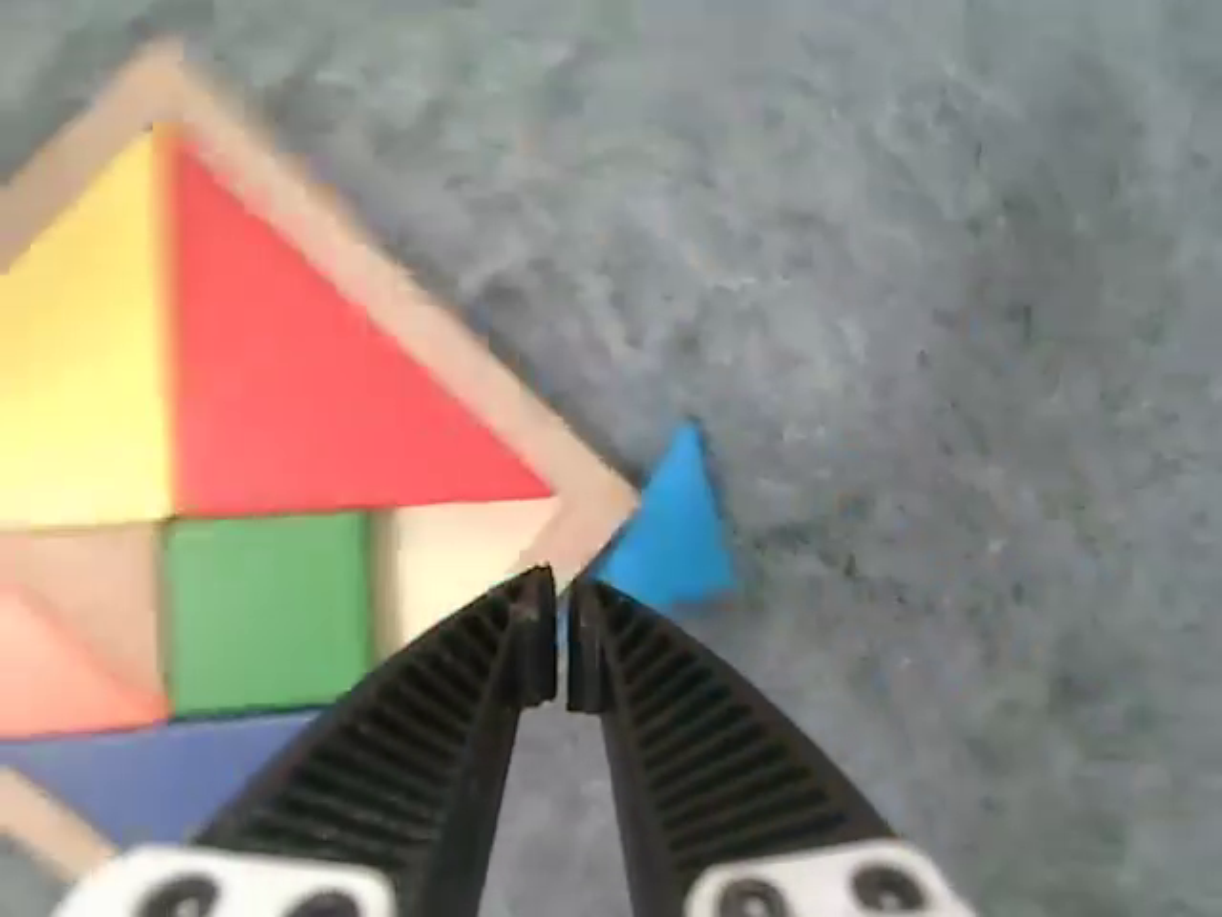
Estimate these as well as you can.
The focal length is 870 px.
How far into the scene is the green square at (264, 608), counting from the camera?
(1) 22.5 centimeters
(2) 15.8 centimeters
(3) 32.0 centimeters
2

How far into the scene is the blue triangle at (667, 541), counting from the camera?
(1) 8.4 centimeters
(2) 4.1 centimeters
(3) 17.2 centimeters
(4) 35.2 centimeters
3

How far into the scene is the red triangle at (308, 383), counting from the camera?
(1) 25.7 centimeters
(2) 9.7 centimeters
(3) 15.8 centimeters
3

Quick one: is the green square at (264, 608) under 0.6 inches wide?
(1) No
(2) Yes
1

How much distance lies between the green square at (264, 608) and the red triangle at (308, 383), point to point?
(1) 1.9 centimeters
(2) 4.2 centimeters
2

